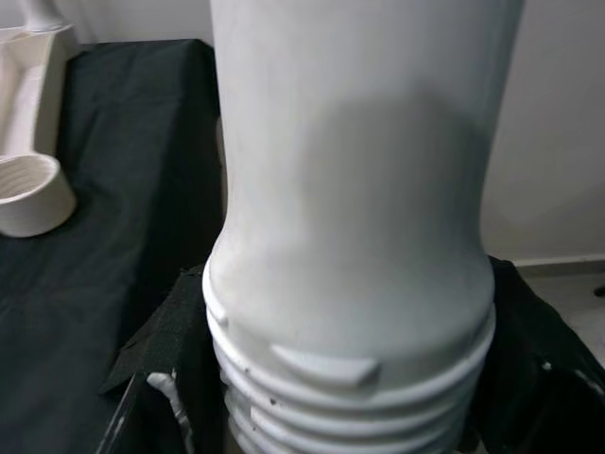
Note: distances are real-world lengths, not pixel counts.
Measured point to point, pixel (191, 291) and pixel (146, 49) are 0.55 metres apart.
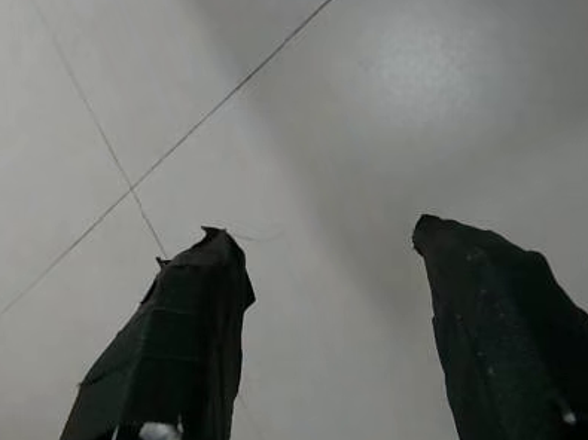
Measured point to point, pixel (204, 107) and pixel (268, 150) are 0.10 metres apart.
